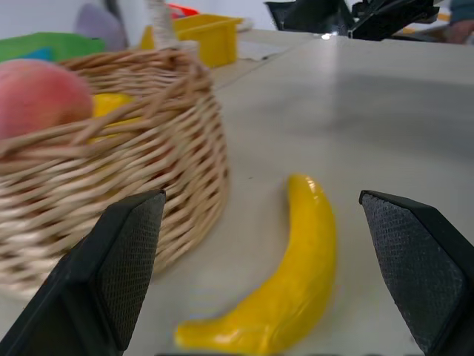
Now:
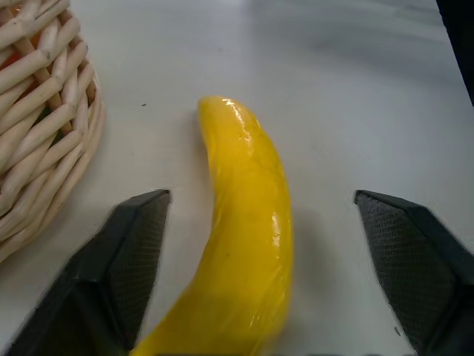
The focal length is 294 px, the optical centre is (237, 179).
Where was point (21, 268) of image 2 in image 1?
[184, 255]
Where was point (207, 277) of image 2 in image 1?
[282, 267]
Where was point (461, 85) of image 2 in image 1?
out of view
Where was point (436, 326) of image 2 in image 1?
on the gripper
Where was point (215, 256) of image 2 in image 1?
[287, 258]
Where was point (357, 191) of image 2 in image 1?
on the gripper
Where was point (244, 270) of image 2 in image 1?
[302, 266]
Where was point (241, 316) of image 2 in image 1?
[297, 287]
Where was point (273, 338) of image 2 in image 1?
[316, 307]
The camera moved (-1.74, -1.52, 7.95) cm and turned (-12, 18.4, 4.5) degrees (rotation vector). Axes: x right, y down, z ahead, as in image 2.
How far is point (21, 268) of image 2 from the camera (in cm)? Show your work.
In image 1: (184, 255)
Lens distortion: small
With the camera's turn undone = (184, 255) rotated by (12, -18.4, -4.5) degrees = (85, 204)
Disparity in x = 85 - 21 = 64 px
Pixels from centre = 85 - 237 = -152 px
Depth = (focal length · move right - pixels from centre · move ahead) / disparity = (294 · (-1.74) - (-152) · 7.95) / 64 = (-511.56 - (-1208.4)) / 64 = 696.84 / 64 = 10.9 cm
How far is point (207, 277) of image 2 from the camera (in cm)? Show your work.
In image 1: (282, 267)
Lens distortion: small
With the camera's turn undone = (282, 267) rotated by (12, -18.4, -4.5) degrees = (191, 203)
Disparity in y = 203 - 277 = -74 px
Pixels from centre = 203 - 179 = 24 px
Depth = (focal length · move down - pixels from centre · move ahead) / disparity = (294 · (-1.52) - 24 · 7.95) / (-74) = (-446.88 - 190.8) / (-74) = -637.68 / (-74) = 8.6 cm
